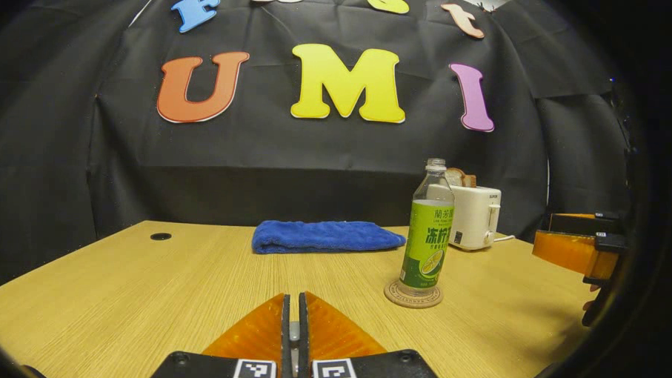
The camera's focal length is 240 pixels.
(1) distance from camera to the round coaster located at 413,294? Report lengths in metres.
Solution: 0.269 metres
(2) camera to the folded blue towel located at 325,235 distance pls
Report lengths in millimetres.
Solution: 478 millimetres
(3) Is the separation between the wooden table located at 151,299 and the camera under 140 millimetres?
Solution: no
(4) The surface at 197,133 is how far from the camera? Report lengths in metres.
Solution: 0.557 metres
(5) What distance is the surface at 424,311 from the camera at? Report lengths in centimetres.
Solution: 23.8 centimetres
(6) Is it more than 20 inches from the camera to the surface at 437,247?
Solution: no
